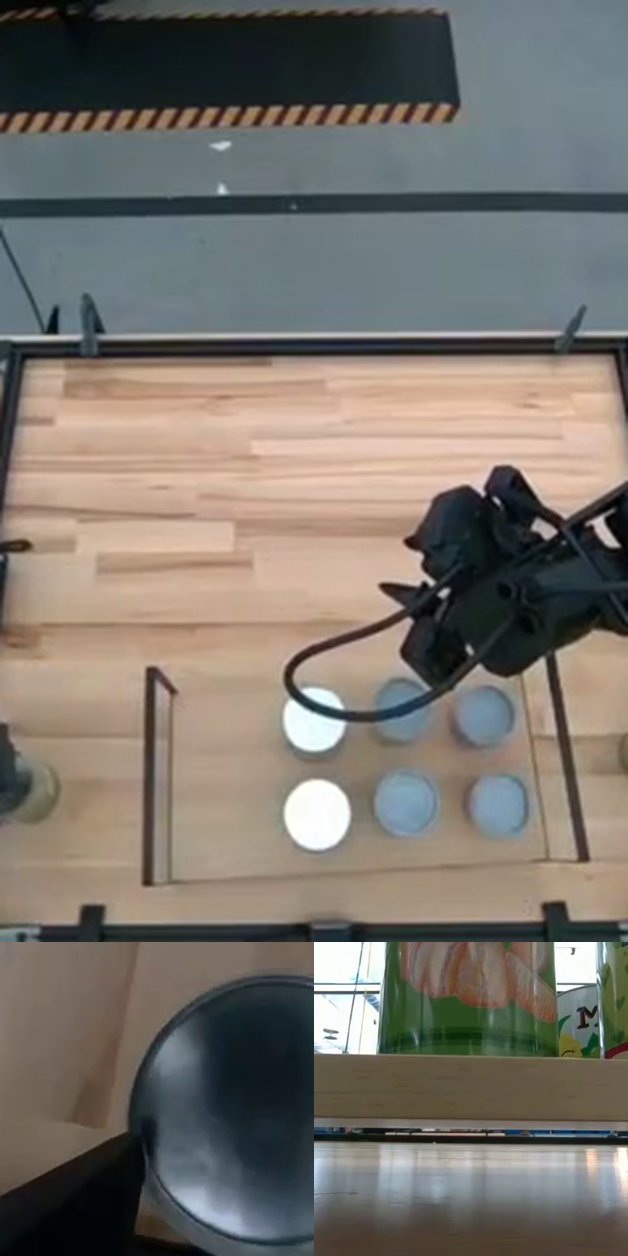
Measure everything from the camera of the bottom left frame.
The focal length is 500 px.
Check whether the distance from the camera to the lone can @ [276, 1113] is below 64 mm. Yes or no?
No

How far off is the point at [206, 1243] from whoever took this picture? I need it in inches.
The camera is 4.6 in from the point at [206, 1243].

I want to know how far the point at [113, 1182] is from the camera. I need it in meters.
Around 0.093 m.

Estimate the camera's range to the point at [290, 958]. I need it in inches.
It's about 7.7 in away.

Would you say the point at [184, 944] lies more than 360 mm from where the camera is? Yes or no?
No

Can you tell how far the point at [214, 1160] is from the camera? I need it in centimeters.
Approximately 11.2 cm.

